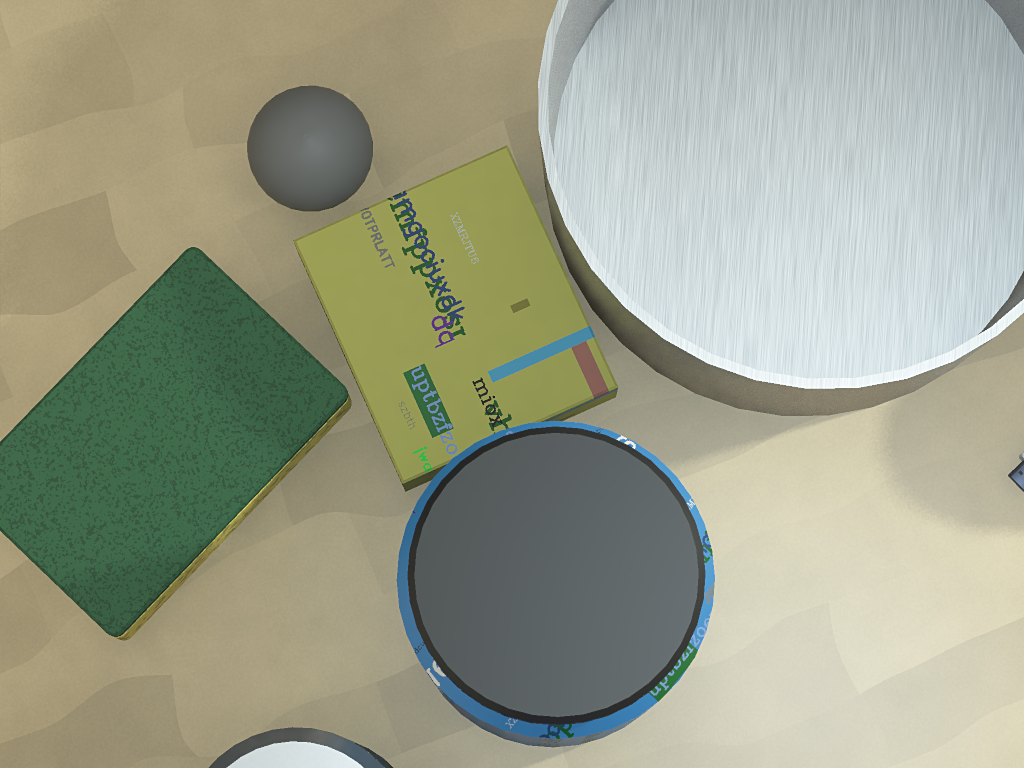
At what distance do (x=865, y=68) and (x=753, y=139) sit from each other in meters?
0.04

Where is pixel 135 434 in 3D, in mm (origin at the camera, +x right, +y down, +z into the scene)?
(-117, 16, 1106)

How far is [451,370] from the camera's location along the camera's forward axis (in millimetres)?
1109

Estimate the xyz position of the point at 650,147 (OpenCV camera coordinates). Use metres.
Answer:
(0.044, -0.076, 1.142)

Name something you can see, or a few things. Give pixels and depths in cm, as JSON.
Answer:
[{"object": "sponge", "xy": [161, 443], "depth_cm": 110.6}, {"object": "ball", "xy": [310, 148], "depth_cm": 110.7}]

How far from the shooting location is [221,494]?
3.622 ft

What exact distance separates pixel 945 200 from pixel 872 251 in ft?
0.09

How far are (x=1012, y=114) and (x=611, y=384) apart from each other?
16.0cm

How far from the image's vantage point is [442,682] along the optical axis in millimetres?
993

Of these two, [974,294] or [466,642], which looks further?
[974,294]

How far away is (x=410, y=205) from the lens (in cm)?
111.5

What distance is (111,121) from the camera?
3.766 ft

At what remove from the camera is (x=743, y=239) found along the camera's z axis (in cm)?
113.9

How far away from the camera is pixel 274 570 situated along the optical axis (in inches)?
44.50

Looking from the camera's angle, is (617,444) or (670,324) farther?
(670,324)

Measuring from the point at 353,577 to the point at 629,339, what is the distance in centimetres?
11.6

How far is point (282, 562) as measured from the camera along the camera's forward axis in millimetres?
1131

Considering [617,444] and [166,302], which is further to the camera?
[166,302]
